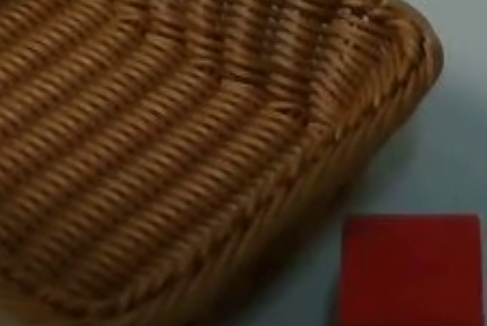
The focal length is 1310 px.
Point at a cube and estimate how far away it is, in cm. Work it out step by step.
Position in the image: (412, 307)
Opposite edges: (337, 311), (483, 311)
Size in pixels = 483 − 337 = 146 px
True size ≈ 4.9 cm
Distance = focal length × true size ÷ size in pixels = 1310 × 4.9 ÷ 146 = 44.0 cm
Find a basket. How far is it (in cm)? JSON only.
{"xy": [110, 96], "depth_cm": 58.2}
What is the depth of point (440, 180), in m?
0.547
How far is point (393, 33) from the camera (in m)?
0.516
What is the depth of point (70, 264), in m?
0.517
